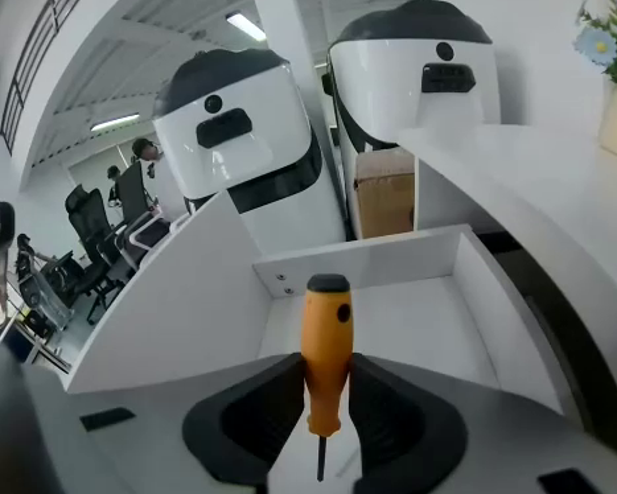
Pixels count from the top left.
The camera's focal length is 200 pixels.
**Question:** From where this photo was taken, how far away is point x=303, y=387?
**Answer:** Approx. 90 millimeters.

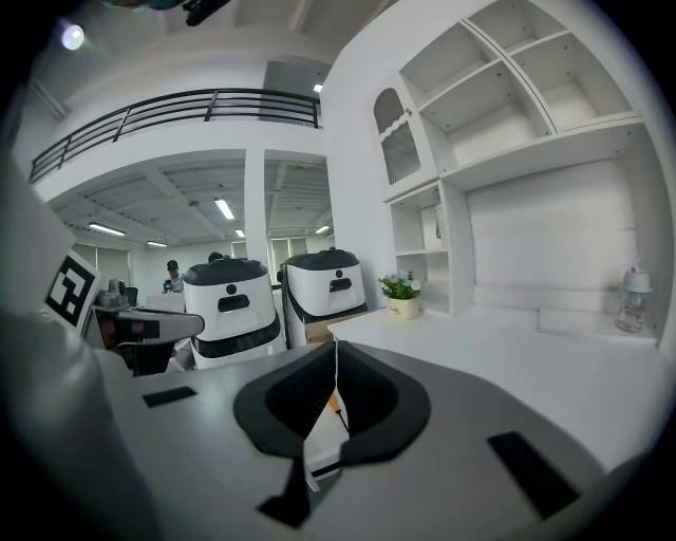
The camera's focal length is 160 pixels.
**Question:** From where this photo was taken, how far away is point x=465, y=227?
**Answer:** Approx. 532 millimeters.

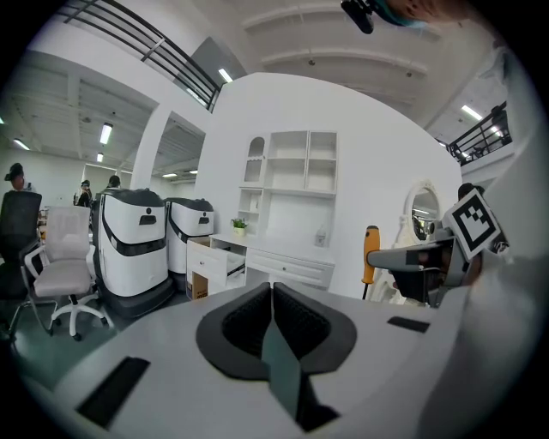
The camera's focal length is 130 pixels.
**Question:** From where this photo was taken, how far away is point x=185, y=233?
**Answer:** Approx. 1211 millimeters.

